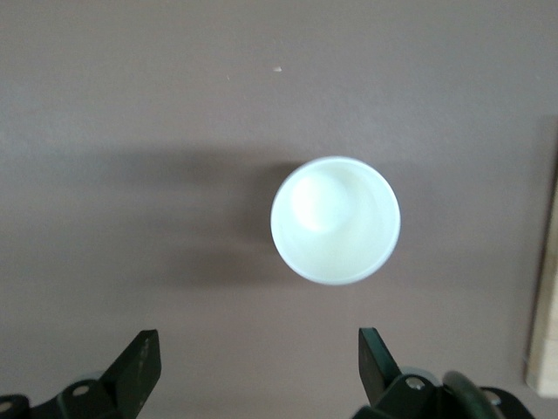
The actual distance between pixel (508, 28) and pixel (420, 323) is close to 9.6 inches.
The depth of pixel (420, 323) is 11.6 inches.
Along the camera's viewing axis, pixel (447, 102) is 10.3 inches out.
The camera is separated from pixel (508, 28) by 9.9 inches.
The camera sees pixel (62, 115) at a depth of 10.6 inches.
Seen from the camera, pixel (500, 26) lies at a depth of 9.9 inches.
The camera is separated from pixel (91, 182) by 11.0 inches.
Relative to the camera, pixel (353, 59) sits at a depth of 10.2 inches.
